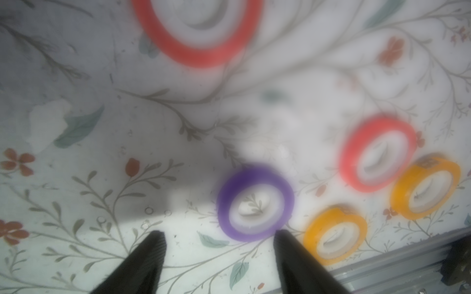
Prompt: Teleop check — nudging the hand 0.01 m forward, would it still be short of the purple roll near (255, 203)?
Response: Yes

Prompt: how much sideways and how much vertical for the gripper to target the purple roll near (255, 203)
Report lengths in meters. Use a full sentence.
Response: The in-plane displacement between the gripper axis and the purple roll near (255, 203) amounts to 0.022 m to the right and 0.001 m up.

